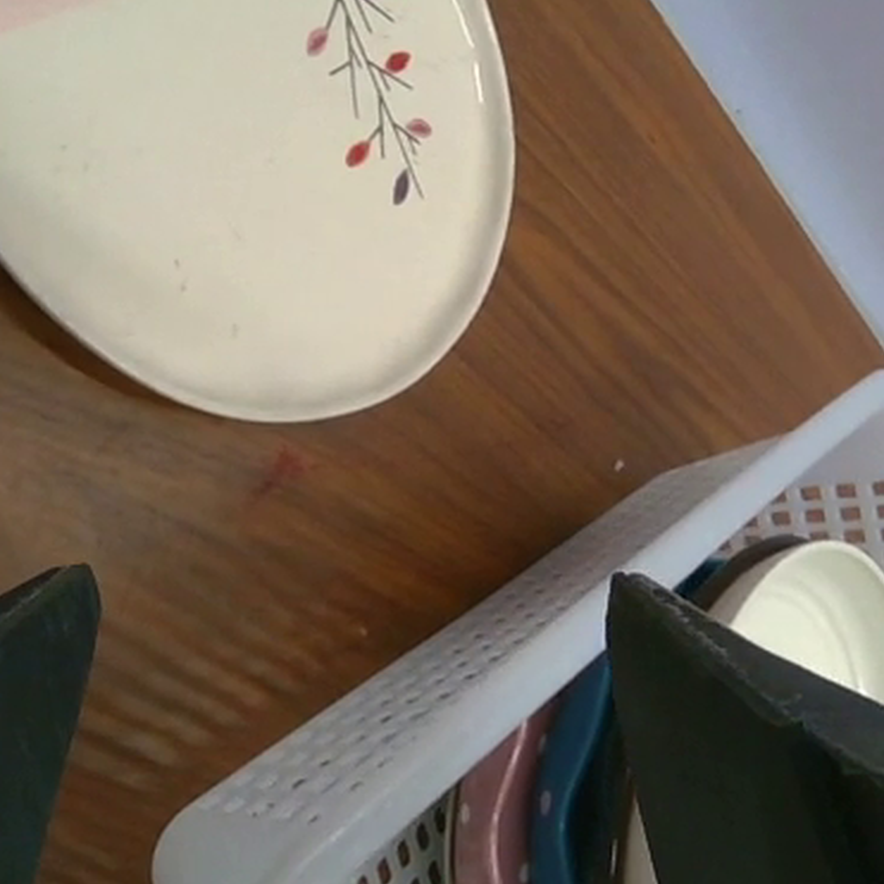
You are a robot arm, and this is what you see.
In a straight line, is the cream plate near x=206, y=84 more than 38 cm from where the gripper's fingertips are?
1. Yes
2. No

2. No

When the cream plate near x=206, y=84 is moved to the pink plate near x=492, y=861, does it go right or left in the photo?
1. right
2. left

1. right

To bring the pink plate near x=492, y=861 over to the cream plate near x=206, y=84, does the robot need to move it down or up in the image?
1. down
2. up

2. up

